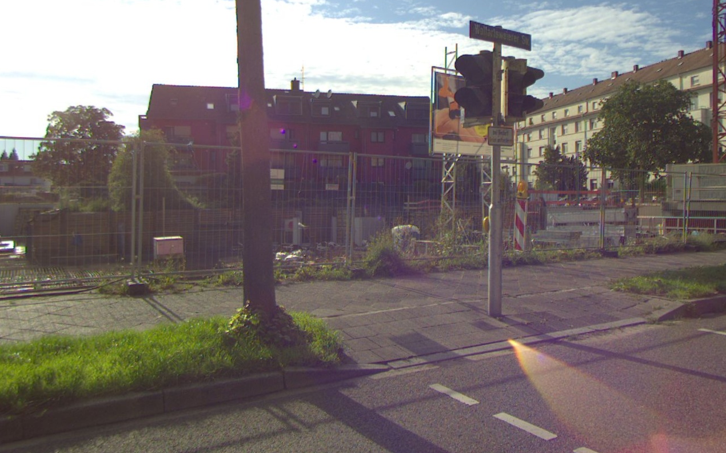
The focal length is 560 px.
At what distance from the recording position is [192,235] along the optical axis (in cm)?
4250

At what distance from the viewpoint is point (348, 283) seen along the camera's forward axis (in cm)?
835

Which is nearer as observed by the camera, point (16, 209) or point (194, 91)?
point (16, 209)

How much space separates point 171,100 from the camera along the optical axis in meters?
60.3

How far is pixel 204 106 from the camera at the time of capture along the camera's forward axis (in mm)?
59693

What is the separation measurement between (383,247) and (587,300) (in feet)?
11.5

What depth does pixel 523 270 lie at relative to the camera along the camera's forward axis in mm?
10011

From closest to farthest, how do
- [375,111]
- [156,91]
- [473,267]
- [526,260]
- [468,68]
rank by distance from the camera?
[468,68]
[473,267]
[526,260]
[156,91]
[375,111]

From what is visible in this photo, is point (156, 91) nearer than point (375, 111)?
Yes

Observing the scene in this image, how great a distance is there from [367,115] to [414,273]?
5721 cm

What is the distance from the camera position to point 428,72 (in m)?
13.4

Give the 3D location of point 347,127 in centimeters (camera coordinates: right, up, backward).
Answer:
(-187, 1113, -6467)

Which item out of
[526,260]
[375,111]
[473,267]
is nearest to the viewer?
[473,267]

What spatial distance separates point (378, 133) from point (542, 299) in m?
58.3

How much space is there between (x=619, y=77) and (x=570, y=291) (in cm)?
4268

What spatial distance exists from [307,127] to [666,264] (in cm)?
5488

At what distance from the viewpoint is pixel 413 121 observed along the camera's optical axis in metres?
65.8

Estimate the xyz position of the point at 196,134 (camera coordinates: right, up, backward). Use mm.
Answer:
(-17779, 9500, -59311)

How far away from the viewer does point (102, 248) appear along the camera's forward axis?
3912cm

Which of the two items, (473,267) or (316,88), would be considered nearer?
(473,267)

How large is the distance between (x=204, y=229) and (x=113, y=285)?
3650 centimetres

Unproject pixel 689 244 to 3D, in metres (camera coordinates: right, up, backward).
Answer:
(8.47, -0.42, -14.93)

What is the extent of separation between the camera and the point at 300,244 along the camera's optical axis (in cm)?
3894
